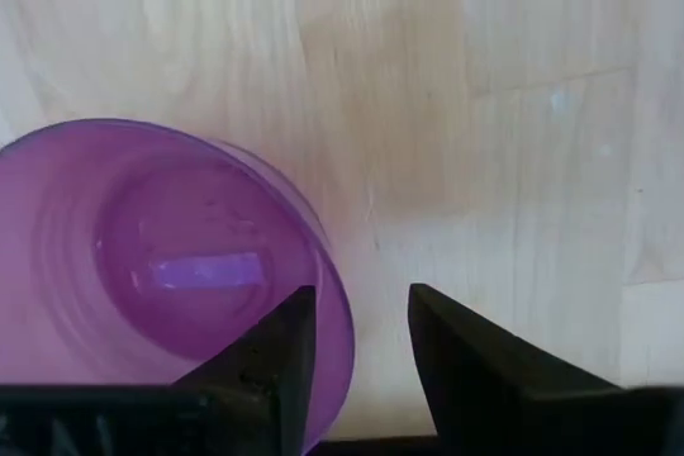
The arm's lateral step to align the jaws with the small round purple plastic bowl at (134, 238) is 3.1 in to the left.
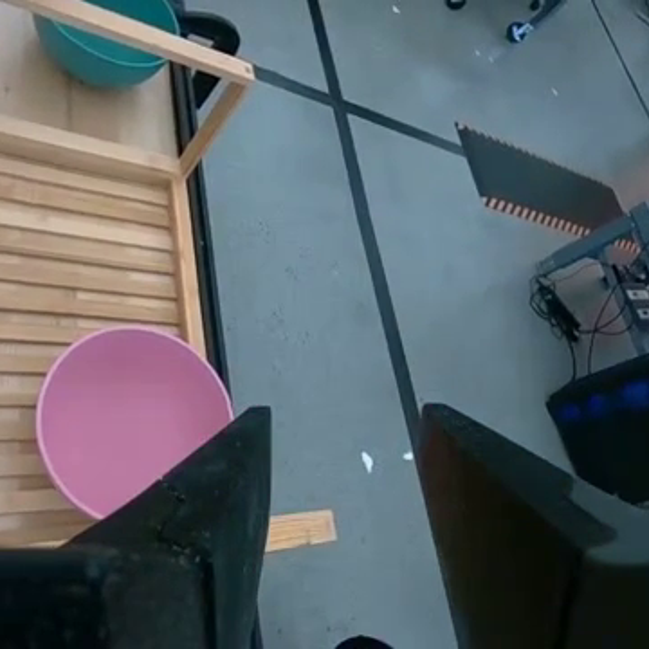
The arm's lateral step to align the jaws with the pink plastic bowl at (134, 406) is 5.4 in to the left.
